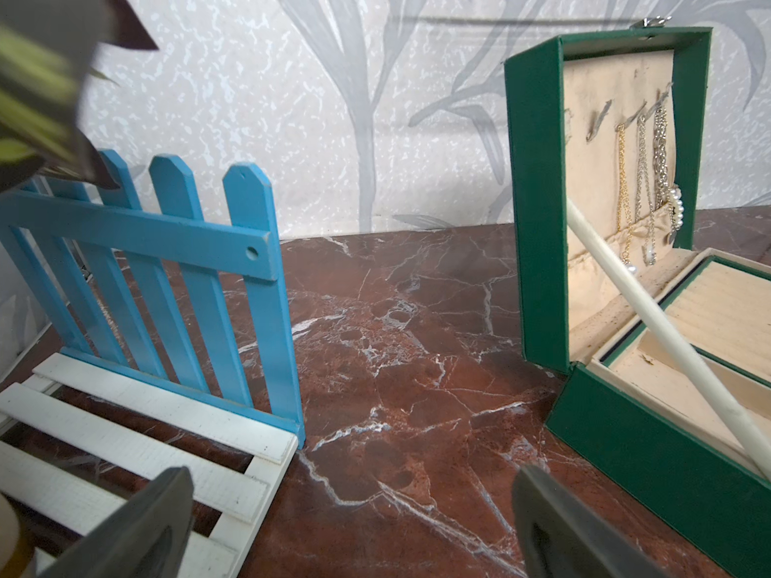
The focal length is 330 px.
remaining gripper advance to the lid - 12.9 cm
Fingers up or down in cam image for the lid - up
the cream strap at 738,417 ahead of fingertips along the gripper's pointing direction - 4.6 cm
